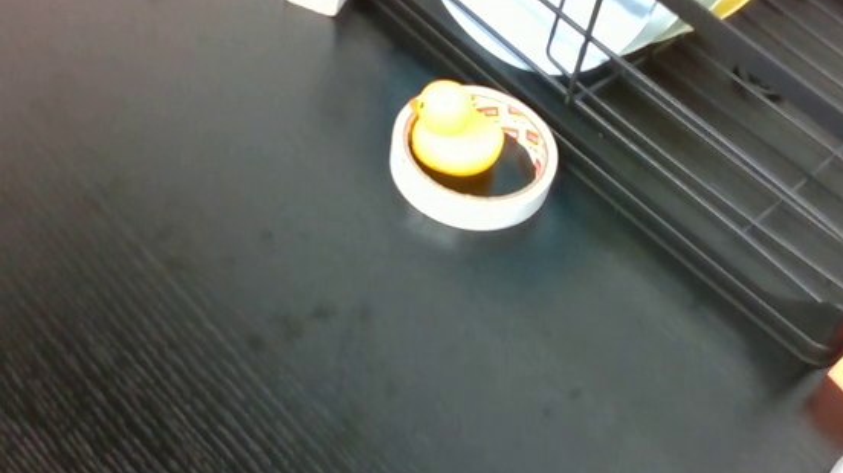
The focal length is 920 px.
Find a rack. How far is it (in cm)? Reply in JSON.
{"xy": [788, 144], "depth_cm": 57.6}
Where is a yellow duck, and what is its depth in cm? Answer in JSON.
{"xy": [455, 141], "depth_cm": 51.3}
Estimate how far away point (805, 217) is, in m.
0.498
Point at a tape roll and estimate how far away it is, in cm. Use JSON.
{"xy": [460, 209], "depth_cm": 49.9}
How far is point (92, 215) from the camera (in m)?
0.459
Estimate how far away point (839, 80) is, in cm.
61.8
